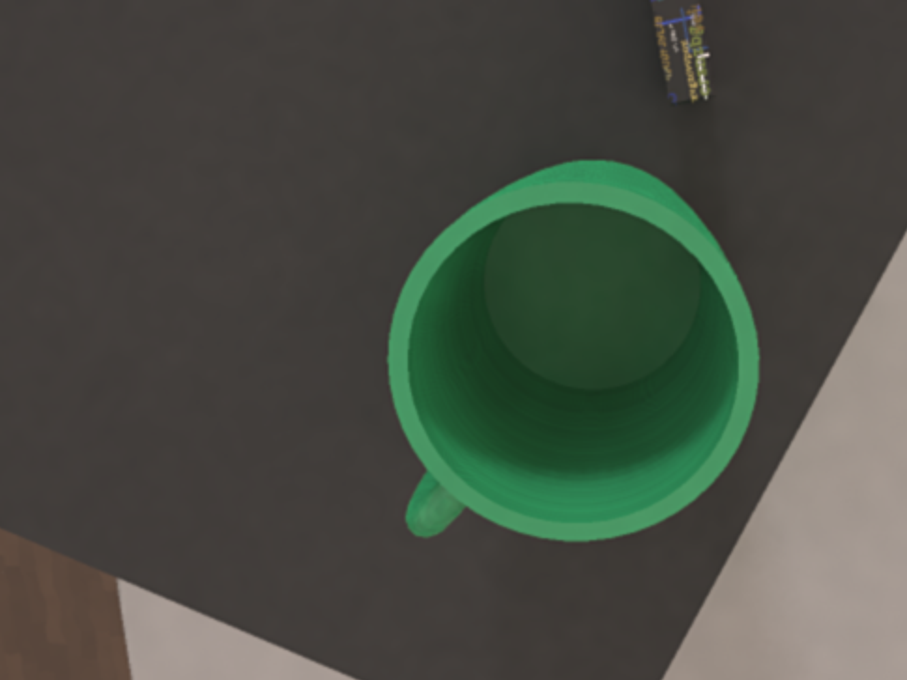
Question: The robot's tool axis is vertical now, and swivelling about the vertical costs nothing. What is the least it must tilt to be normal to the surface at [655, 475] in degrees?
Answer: 88°.

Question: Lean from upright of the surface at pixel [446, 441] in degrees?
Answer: 2°.

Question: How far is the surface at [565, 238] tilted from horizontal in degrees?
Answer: 0°.

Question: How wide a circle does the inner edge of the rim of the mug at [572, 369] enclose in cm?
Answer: 8.0 cm.

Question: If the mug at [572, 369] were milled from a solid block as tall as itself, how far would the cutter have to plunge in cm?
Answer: 10.0 cm.

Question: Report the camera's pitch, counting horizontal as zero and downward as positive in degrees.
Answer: 73°.

